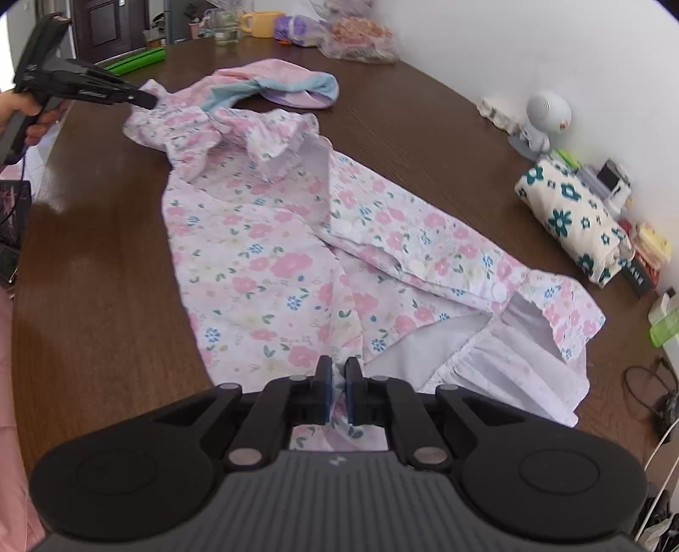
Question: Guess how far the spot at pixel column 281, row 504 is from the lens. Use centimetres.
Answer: ~4.3 cm

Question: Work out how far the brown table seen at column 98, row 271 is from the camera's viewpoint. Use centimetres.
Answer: ~21.6 cm

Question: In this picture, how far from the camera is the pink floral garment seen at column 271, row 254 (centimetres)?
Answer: ~22.4 cm

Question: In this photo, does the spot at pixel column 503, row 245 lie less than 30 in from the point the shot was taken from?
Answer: Yes

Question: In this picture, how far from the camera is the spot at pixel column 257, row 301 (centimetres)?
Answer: ~19.7 cm

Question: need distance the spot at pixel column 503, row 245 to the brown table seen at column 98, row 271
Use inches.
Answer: ~15.4 in

